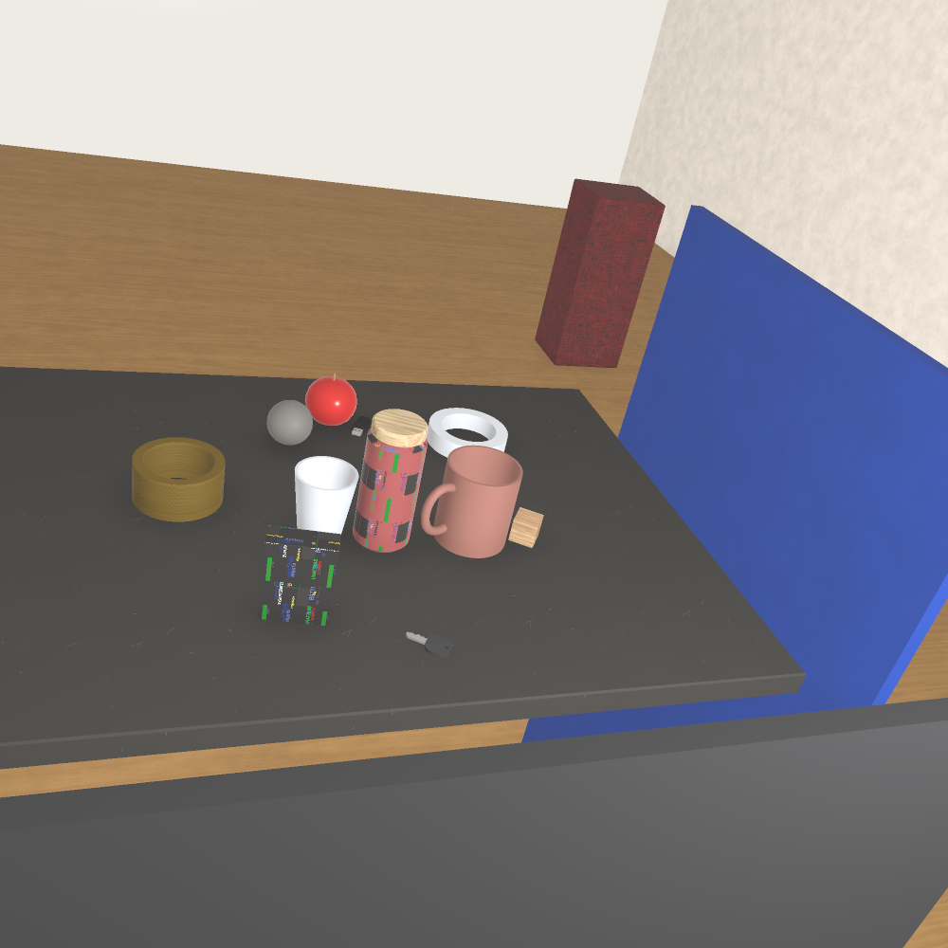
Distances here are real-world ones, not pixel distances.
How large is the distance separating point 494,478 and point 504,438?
17.6 cm

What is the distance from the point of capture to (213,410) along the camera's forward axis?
121.0 centimetres

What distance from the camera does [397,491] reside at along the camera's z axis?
0.973 meters

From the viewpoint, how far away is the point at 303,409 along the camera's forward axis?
115.2 cm

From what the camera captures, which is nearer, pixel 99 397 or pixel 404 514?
pixel 404 514

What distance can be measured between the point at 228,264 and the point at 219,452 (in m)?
3.140

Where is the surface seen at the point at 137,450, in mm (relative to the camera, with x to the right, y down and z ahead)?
(-367, -25, 1011)

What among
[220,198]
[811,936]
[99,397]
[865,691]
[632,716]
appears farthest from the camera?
[220,198]

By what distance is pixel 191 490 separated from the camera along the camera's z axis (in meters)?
0.981

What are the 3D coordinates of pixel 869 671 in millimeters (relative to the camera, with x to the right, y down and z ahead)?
(445, 222, 1040)

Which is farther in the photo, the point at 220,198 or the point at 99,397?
the point at 220,198

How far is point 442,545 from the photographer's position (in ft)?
3.451

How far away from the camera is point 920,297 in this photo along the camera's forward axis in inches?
148.37

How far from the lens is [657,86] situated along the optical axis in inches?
217.59

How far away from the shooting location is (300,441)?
1158mm

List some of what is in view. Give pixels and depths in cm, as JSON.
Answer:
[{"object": "jar", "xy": [390, 480], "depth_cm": 96.4}, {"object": "plug", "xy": [360, 426], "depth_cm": 123.3}]

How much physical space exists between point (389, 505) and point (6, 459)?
438mm

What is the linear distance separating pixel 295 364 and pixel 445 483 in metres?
2.393
